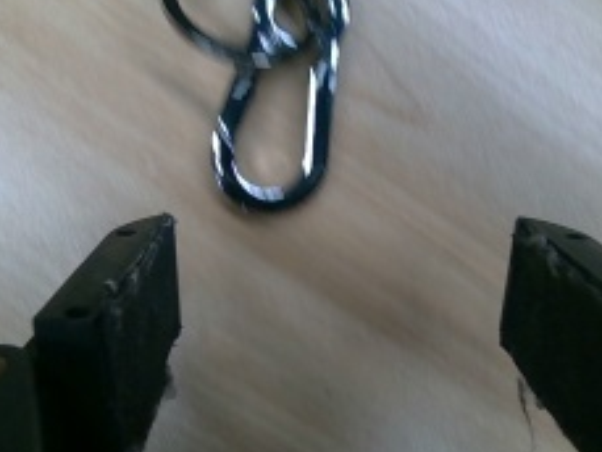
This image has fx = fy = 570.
Depth of the surface at (337,185) from the viewer in centimetres?
Answer:
Looks like 12.0 cm.
What's the depth to the surface at (440,187) in centimetres?
Answer:
Approximately 12.1 cm.
Depth of the surface at (387,27) from the viewer in centimetres?
Answer:
That's 11.7 cm.
the surface at (77,329) further than 4 cm from cam
Return a boolean.
Answer:
True
Length of the straight line joining the surface at (59,266) and the surface at (77,329) in centimetres?
Answer:
Roughly 6.0 cm in a straight line.
Range to the surface at (59,266) in centimetres?
Answer:
The depth is 11.8 cm.
Give me the range from the camera to the surface at (419,295). [centimetres]
Answer:
Estimated at 12.3 cm.
